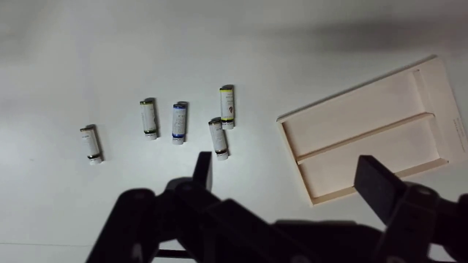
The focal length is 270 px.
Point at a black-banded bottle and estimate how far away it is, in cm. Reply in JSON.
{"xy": [218, 138], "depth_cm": 51.3}
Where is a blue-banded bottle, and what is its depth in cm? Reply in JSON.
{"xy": [178, 122], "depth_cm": 51.1}
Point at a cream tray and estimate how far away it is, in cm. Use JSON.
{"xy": [365, 136], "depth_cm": 49.5}
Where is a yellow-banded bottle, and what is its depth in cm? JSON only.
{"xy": [226, 106], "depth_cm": 49.8}
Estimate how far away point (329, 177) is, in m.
0.519
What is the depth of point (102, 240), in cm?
8.4
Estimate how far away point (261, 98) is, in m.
0.510
